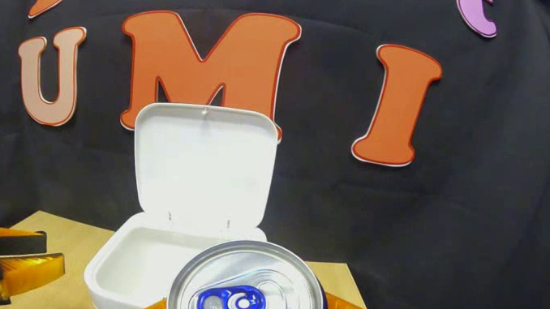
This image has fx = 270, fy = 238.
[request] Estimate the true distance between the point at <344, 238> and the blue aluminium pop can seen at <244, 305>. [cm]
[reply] about 60.7 cm
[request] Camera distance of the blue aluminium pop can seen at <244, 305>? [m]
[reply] about 0.092 m
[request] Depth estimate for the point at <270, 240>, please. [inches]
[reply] about 25.1 in
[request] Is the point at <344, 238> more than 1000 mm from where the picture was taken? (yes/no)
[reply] no
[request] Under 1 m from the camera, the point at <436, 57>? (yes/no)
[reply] yes
